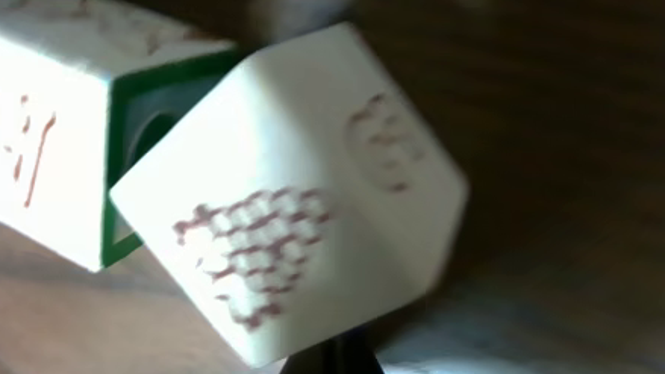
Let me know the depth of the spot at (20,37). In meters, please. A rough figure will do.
0.06 m
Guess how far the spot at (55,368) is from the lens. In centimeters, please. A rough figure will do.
14 cm
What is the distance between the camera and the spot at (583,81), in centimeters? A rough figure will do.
6 cm
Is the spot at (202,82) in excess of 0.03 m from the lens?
yes
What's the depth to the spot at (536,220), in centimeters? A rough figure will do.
7 cm
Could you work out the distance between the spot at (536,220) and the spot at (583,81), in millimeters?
21 mm
